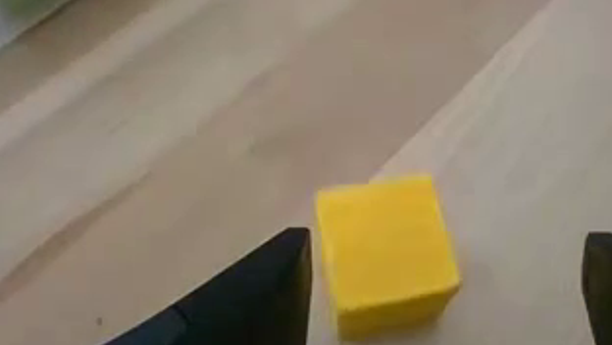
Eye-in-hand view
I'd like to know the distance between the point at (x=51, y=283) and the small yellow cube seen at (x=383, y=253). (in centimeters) 9.2 centimetres.
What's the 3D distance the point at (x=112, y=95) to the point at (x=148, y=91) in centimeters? 1.1 centimetres.
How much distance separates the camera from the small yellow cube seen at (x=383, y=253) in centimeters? 14.7 centimetres.
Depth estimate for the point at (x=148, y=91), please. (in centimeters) 20.1 centimetres.
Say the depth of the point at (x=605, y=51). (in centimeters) 20.2 centimetres.
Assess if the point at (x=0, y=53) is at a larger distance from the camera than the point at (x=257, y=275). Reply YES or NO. YES.
